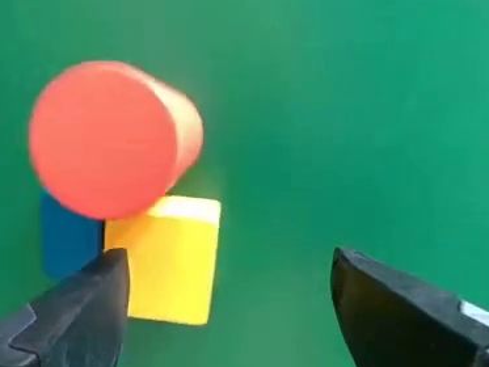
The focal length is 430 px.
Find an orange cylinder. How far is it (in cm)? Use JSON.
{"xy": [114, 126], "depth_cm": 7.8}
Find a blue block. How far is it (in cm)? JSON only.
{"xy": [71, 231], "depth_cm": 14.0}
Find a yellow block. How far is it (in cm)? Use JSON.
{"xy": [167, 236], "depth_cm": 11.1}
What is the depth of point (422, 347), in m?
0.069
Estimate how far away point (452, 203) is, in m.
0.133
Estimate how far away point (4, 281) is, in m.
0.152
